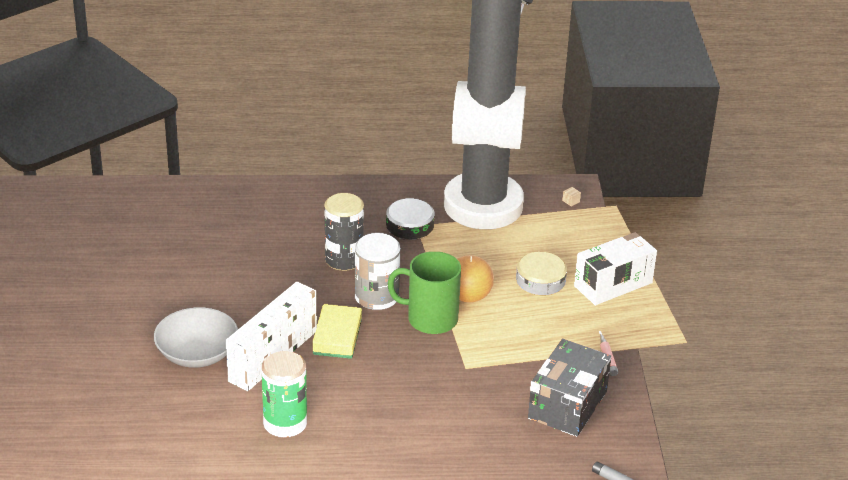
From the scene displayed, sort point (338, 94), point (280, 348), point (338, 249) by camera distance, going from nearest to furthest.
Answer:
point (280, 348), point (338, 249), point (338, 94)

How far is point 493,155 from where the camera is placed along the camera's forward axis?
9.292ft

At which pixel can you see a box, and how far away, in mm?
[271, 334], 2538 mm

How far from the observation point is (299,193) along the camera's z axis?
2968 millimetres

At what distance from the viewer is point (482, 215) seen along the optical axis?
2.87 meters

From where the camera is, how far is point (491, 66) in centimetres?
273.5

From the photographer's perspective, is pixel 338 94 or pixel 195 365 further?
pixel 338 94

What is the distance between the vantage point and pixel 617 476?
7.851 ft

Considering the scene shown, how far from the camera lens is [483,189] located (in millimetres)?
2874

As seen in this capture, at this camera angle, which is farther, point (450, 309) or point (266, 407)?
point (450, 309)

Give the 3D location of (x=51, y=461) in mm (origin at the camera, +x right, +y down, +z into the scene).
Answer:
(-550, 327, 2406)

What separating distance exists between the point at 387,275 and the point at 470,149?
0.31 m

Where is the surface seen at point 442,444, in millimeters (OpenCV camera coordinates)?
(28, 308, 2459)

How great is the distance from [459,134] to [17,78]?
5.083 ft

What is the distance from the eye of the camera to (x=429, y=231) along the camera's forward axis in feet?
9.41

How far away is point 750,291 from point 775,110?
88.0cm

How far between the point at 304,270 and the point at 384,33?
2.39m

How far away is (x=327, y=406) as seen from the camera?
2.52m
